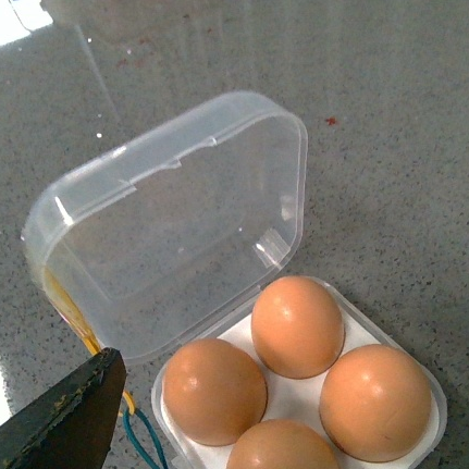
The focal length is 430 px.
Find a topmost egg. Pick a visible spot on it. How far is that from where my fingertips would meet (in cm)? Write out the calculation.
Where the fingertips would meet: at (291, 363), depth ≈ 10.0 cm
Topmost egg: at (296, 315), depth ≈ 18.2 cm
Forward = object depth - fingertip depth = 18.2 - 10.0 = 8.2 cm
Right of the fingertips ≈ 0.8 cm
Down from the fingertips ≈ -0.2 cm
Total distance = sqrt(forward^2 + right^2 + down^2) = sqrt(8.2^2 + 0.8^2 + (-0.2)^2) = 8.2 cm
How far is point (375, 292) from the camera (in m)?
0.252
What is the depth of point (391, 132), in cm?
34.9
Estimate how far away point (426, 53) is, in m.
0.423
